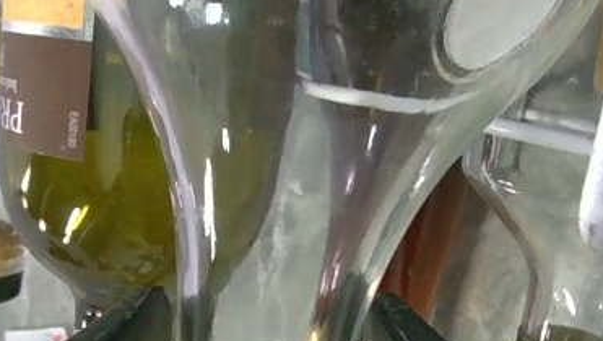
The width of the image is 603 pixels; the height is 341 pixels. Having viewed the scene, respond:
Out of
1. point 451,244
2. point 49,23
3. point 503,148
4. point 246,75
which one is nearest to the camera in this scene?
point 246,75

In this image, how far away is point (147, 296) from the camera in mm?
133

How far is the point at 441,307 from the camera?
0.28 meters

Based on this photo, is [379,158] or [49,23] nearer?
[379,158]

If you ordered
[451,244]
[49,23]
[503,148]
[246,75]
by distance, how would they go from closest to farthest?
[246,75] → [49,23] → [503,148] → [451,244]

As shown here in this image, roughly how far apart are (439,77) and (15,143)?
0.346 feet

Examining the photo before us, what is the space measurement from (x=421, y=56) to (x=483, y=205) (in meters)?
0.17

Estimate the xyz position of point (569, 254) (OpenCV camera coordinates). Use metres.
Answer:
(0.070, 0.022, 0.183)

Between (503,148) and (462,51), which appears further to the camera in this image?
(503,148)

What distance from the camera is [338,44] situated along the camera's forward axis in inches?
4.15

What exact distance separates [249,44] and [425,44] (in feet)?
0.09

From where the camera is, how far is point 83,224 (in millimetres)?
171

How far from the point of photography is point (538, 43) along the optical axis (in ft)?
0.38

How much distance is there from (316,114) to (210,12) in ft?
0.07

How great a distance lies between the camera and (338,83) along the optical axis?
4.23 inches

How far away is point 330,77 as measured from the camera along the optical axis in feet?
0.35

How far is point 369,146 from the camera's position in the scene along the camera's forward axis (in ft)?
0.36

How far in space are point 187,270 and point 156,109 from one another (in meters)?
0.03

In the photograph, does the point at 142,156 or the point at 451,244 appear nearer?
the point at 142,156

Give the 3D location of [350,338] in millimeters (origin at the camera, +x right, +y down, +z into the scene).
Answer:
(9, 30, 124)

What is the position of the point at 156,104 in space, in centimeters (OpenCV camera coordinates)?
(-2.4, -1.1, 11.6)

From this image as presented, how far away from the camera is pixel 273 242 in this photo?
0.375 feet
